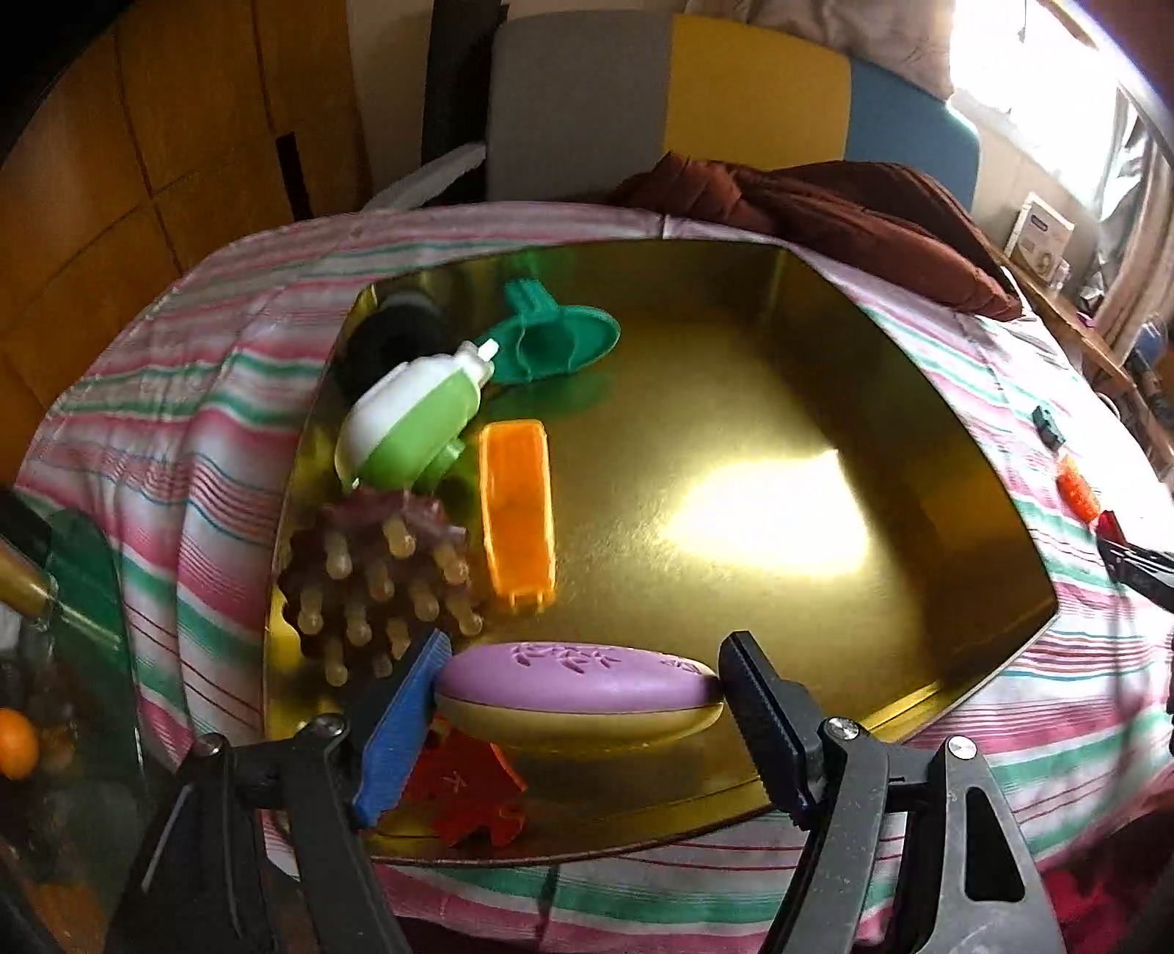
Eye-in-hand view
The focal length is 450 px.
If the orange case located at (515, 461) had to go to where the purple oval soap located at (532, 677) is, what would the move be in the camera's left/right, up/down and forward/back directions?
right: 0.014 m / down: 0.054 m / back: 0.076 m
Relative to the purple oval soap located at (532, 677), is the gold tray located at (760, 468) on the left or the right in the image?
right
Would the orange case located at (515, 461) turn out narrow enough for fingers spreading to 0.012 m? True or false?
false
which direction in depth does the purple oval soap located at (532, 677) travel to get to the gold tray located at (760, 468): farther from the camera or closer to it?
farther
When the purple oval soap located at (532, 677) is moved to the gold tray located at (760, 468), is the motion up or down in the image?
up
